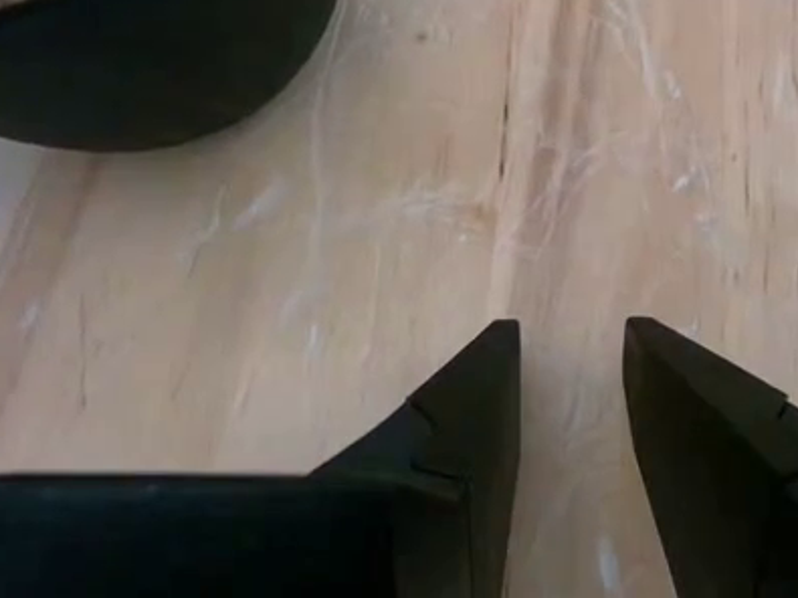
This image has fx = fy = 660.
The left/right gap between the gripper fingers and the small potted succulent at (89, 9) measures 2.5in to the left.
